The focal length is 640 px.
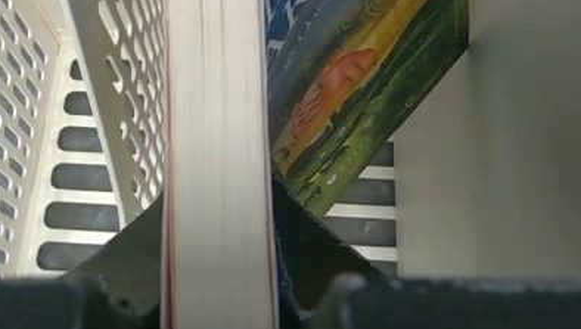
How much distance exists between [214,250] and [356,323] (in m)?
0.035

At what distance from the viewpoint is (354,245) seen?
37.2 centimetres

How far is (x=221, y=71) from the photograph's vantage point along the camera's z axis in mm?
69

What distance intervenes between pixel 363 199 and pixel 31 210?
0.193 meters

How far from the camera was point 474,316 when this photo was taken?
35 mm

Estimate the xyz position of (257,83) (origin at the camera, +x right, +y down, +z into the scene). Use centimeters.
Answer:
(-0.4, -0.9, 7.0)

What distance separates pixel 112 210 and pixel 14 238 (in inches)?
2.23

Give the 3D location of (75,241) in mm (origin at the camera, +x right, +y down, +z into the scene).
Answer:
(-124, 44, 365)

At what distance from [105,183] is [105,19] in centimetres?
19.5

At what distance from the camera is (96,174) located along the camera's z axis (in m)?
0.378

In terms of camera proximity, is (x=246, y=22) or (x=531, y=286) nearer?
(x=531, y=286)

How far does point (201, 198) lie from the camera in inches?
2.67

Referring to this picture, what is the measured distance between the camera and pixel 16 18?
328 mm

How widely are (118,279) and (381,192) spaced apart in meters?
0.313

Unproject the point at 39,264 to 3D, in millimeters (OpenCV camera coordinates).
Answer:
(-143, 57, 359)

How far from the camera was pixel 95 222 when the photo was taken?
0.370 m

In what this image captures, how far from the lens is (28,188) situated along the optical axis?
36.2 cm

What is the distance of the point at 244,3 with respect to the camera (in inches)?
2.77

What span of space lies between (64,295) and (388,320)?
17mm
